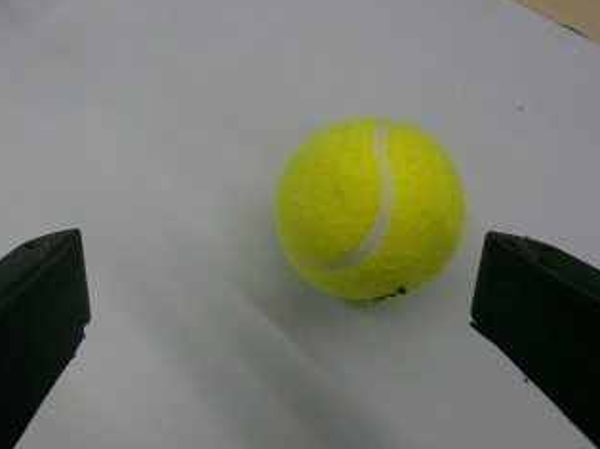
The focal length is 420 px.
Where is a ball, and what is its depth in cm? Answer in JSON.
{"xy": [370, 210], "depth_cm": 12.4}
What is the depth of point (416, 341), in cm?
17.1
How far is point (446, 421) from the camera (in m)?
0.16
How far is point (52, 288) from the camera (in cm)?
7.4
